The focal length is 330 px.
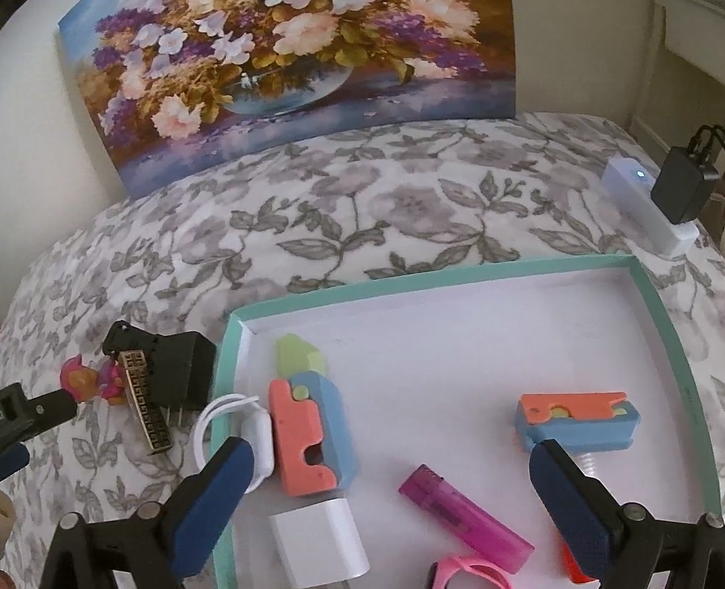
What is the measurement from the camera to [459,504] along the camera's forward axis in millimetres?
134

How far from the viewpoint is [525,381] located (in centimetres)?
17.3

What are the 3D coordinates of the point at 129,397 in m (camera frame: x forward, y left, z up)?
(0.192, 0.173, -0.067)

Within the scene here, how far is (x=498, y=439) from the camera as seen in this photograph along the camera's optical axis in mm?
158

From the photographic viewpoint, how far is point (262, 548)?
14.5 centimetres

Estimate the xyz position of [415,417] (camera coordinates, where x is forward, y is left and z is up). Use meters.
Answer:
(0.176, -0.029, -0.068)

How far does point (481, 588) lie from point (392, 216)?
0.894 feet

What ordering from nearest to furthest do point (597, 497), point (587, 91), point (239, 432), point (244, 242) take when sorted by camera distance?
point (597, 497) < point (239, 432) < point (244, 242) < point (587, 91)

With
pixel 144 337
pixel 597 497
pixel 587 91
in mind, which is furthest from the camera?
pixel 587 91

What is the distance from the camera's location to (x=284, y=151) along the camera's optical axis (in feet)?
1.27

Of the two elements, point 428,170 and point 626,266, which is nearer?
point 626,266

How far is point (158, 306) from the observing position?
0.909 ft

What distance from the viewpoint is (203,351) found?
216 millimetres

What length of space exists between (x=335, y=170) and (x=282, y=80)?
152 mm

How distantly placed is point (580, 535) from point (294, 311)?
19.6cm

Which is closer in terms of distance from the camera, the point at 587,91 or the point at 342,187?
the point at 342,187

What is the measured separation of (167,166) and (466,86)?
16.47 inches

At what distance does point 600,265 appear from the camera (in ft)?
0.61

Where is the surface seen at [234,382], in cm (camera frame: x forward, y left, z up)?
(19.5, 8.3, -5.3)

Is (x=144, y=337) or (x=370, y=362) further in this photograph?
(x=144, y=337)

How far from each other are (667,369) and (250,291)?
1.027 ft

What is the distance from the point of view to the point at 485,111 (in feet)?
1.16

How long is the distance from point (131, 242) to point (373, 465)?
0.41m
